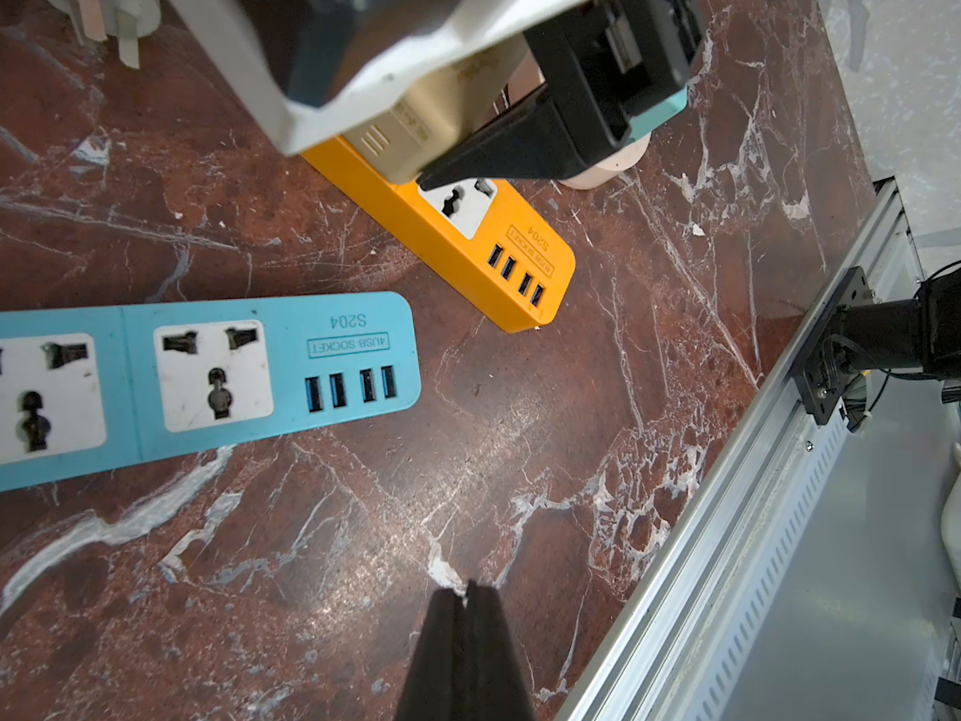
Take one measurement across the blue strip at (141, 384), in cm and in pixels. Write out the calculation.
Real size ~ 4.9 cm
Edges: (134, 305), (148, 462)
Size in the image = sqrt((148 - 134)**2 + (462 - 305)**2) = 158 px
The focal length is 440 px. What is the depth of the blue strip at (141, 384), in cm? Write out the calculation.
Distance = focal length * real size / size in the image = 440 * 4.9 / 158 = 13.6 cm
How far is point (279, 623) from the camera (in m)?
0.188
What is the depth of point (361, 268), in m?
0.217
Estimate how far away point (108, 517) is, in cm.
16.2
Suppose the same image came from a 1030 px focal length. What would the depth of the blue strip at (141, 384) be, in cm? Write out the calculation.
Distance = focal length * real size / size in the image = 1030 * 4.9 / 158 = 31.9 cm
